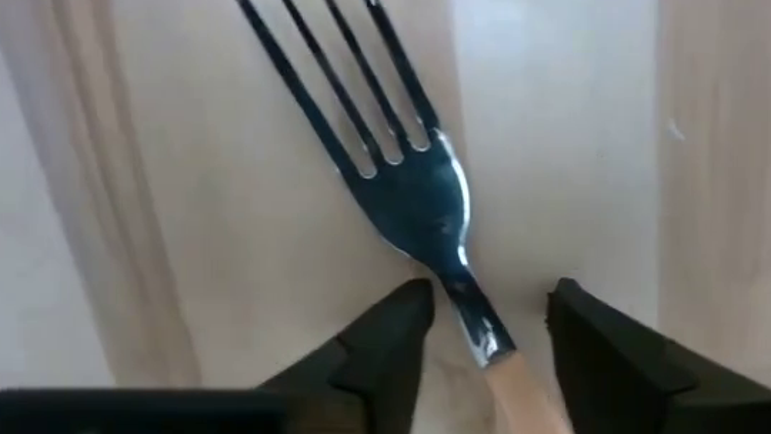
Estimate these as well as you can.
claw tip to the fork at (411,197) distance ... 3.2 cm
